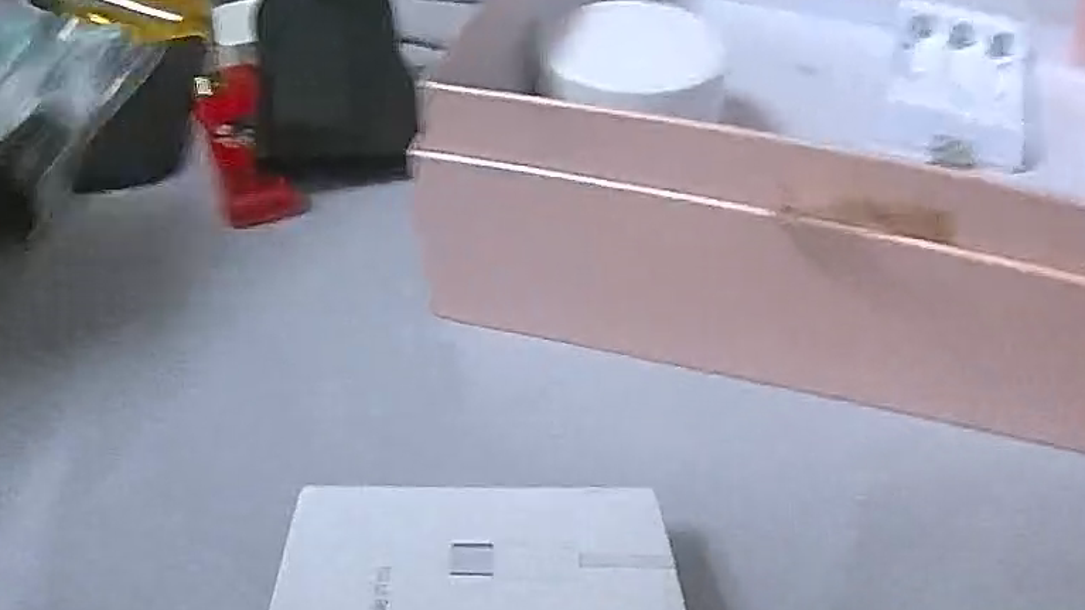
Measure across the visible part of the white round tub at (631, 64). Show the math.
Actual size ~ 5.0 cm
Opposite edges: (547, 43), (726, 68)
Size in the image = sqrt((726 - 547)**2 + (68 - 43)**2) = 181 px
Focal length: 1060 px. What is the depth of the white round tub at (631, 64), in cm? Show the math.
Depth = focal length * actual size / size in the image = 1060 * 5.0 / 181 = 29.3 cm
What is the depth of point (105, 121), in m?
0.348
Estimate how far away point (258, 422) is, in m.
0.247
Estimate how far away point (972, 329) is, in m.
0.208
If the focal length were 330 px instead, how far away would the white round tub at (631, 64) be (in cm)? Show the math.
Depth = focal length * actual size / size in the image = 330 * 5.0 / 181 = 9.1 cm
